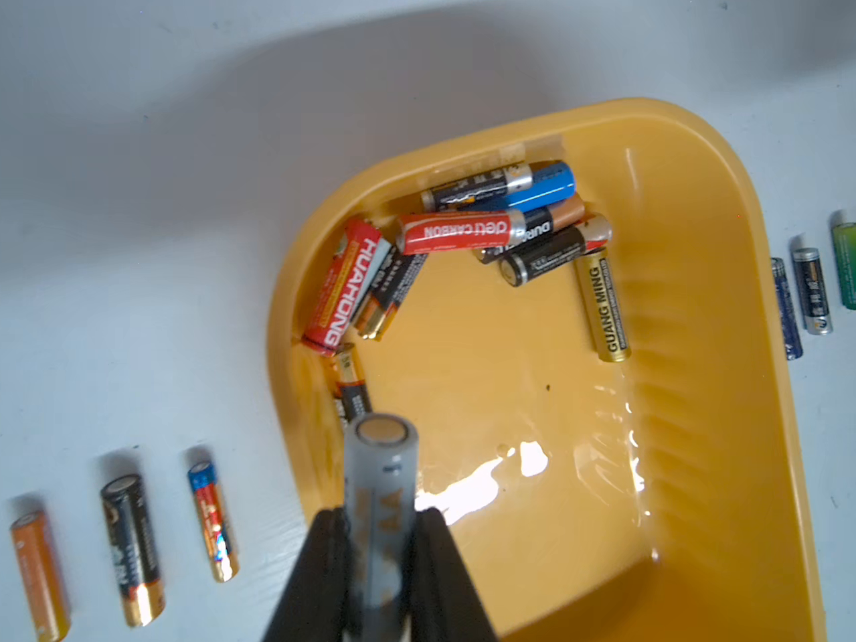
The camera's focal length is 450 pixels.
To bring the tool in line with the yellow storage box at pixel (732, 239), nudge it right.
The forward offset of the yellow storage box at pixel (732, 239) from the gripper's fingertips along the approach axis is 3.0 in.
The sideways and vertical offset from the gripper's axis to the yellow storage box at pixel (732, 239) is 4.7 in right and 1.1 in up.
